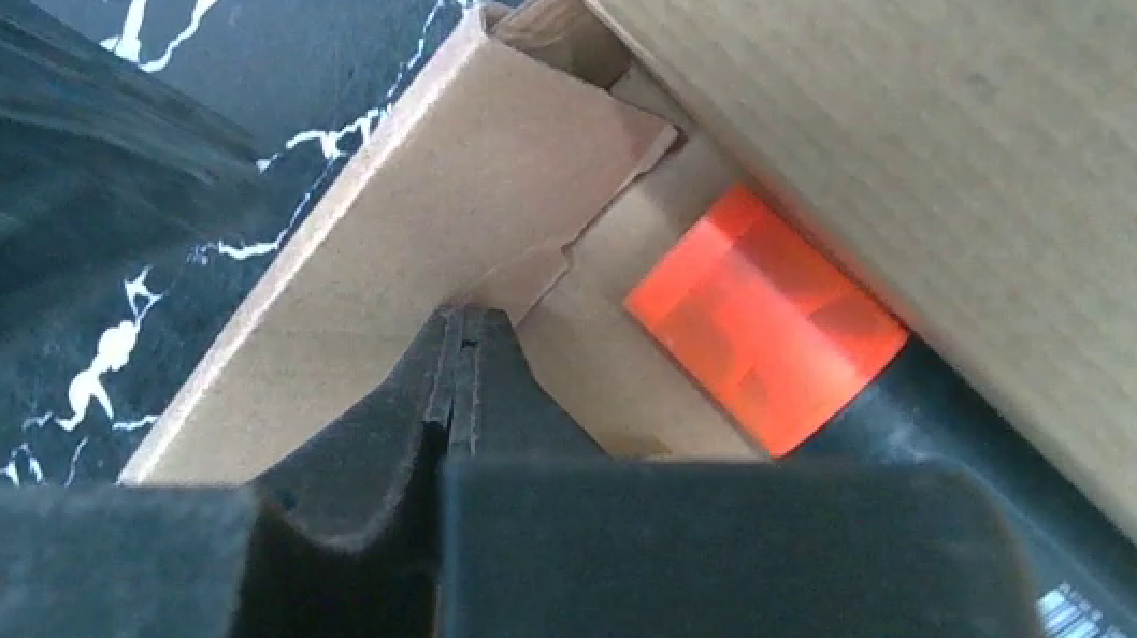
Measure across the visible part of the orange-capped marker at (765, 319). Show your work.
Real size ≈ 3.2 cm
Edges: (684, 238), (847, 400)
Size in the image = √((847 - 684)² + (400 - 238)²) = 230 px
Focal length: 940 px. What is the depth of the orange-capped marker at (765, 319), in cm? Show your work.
Depth = focal length × real size / size in the image = 940 × 3.2 / 230 = 13.1 cm
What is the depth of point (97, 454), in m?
0.214
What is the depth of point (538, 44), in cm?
11.7
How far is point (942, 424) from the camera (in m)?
0.132
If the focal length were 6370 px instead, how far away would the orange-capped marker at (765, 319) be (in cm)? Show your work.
Depth = focal length × real size / size in the image = 6370 × 3.2 / 230 = 88.6 cm
